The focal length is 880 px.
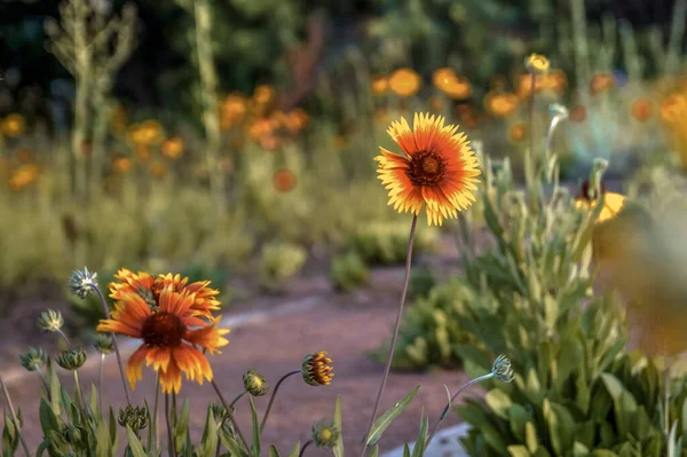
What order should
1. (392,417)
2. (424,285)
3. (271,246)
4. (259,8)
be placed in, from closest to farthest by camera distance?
(392,417), (424,285), (271,246), (259,8)

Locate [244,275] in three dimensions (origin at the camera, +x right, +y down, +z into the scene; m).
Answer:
(-0.73, 0.34, 6.47)

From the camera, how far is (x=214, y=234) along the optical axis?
664 cm

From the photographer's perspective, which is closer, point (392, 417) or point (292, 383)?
point (392, 417)

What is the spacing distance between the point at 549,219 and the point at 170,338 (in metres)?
1.64

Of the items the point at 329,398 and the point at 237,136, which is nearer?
the point at 329,398

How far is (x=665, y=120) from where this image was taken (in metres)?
7.18

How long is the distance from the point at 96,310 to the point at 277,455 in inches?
129

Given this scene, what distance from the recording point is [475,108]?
12.5 metres

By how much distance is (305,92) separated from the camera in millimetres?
9695

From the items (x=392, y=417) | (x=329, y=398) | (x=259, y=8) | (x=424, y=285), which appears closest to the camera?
(x=392, y=417)

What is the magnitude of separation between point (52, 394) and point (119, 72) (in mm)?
10742

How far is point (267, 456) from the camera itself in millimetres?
2922

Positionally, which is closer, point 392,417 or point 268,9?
point 392,417

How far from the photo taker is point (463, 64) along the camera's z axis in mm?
12781

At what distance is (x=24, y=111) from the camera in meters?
10.8

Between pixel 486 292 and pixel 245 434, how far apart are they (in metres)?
1.03

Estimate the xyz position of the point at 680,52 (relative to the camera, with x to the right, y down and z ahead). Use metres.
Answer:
(5.36, -2.80, 14.04)

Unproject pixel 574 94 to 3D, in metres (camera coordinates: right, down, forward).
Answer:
(3.28, -1.91, 12.57)

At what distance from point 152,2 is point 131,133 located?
5.07 meters

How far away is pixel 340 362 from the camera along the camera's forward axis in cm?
439

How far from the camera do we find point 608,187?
7801mm

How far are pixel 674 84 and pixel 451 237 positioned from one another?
3.83 m
